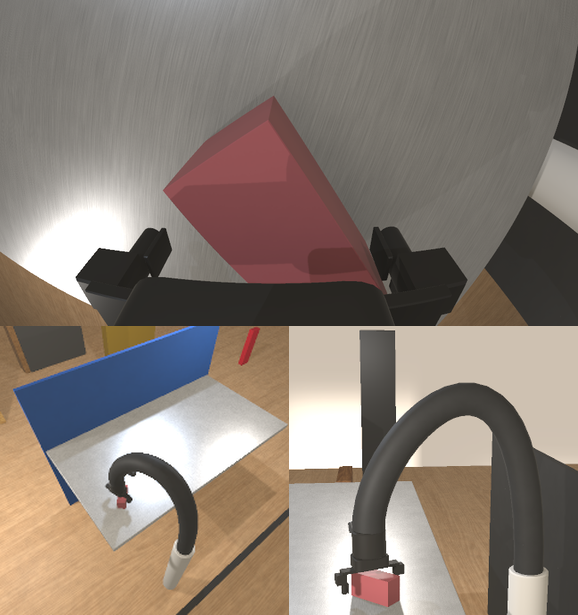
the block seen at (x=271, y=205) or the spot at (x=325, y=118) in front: block seen at (x=271, y=205)
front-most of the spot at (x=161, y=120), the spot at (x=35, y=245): spot at (x=161, y=120)
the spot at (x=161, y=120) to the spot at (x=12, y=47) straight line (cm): 13.2
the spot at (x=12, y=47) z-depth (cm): 9.9
